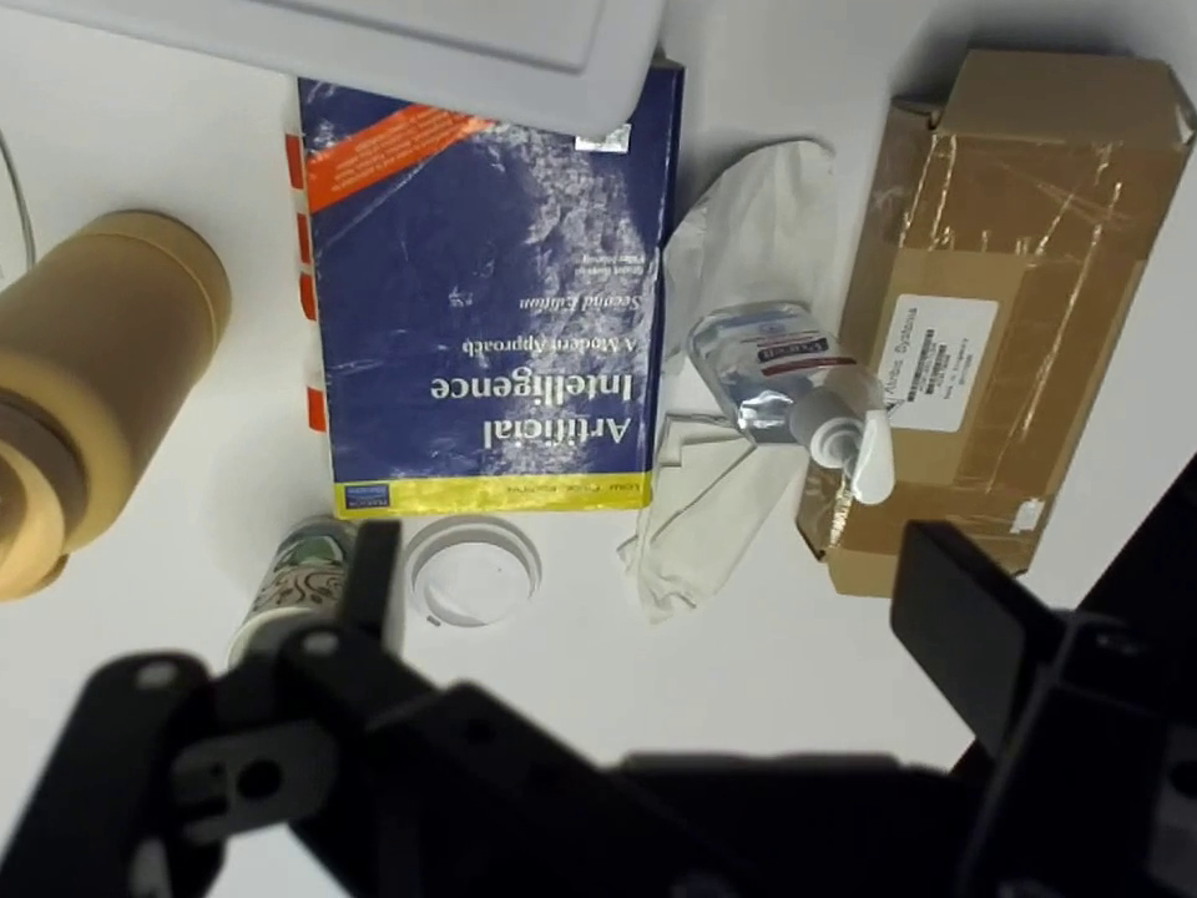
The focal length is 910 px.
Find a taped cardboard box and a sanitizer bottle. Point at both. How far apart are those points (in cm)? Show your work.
Taped cardboard box: pixel (1029, 299), depth ~ 47.3 cm
Sanitizer bottle: pixel (779, 367), depth ~ 44.8 cm
Difference in the image plane ~ 14.2 cm
Depth difference = 47.3 - 44.8 = 2.5 cm
Total distance = sqrt(difference in the image plane**2 + depth difference**2) = sqrt(14.2**2 + 2.5**2) = 14.4 cm
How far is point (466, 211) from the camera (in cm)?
45.2
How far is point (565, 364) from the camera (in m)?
0.49
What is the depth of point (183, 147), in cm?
47.1
